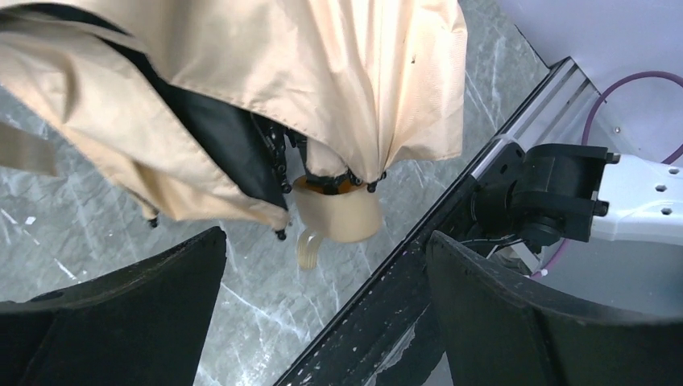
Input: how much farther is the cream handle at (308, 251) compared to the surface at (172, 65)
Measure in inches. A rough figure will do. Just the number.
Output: 10
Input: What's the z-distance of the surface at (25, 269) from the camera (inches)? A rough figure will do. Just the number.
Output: 11
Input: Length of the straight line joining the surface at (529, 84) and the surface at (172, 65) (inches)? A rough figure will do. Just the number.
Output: 21
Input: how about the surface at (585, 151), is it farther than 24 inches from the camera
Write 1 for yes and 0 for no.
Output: 0
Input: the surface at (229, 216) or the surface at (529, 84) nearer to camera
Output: surface at (229, 216)
